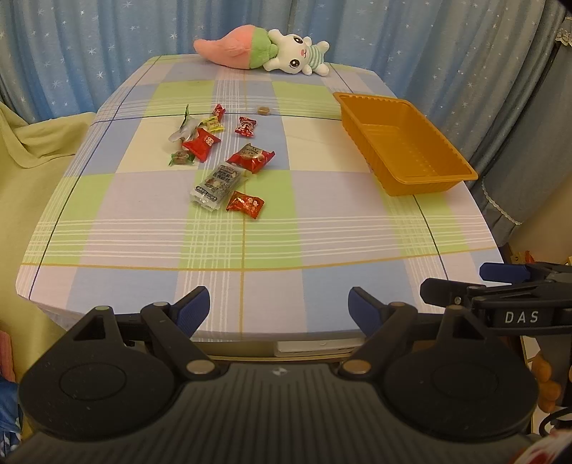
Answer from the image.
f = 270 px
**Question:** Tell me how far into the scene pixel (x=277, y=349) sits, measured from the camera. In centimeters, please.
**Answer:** 27.4 centimeters

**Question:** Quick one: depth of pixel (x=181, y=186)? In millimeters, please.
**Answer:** 379 millimeters

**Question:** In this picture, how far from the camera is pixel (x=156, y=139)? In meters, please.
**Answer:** 0.440 meters

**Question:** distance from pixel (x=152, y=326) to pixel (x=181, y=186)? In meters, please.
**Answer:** 0.332 meters

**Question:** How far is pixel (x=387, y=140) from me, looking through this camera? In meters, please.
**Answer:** 0.526 meters

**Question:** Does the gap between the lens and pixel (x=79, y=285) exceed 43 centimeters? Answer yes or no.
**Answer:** no

